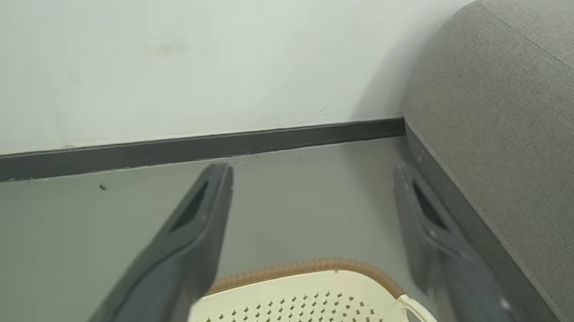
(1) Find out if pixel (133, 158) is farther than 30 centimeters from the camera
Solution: yes
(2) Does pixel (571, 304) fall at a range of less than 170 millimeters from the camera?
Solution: no
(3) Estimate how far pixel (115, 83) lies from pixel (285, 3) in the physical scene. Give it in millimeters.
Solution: 252 millimeters
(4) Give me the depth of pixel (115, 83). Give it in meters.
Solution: 0.546 meters
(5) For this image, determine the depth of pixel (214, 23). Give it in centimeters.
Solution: 53.1 centimeters
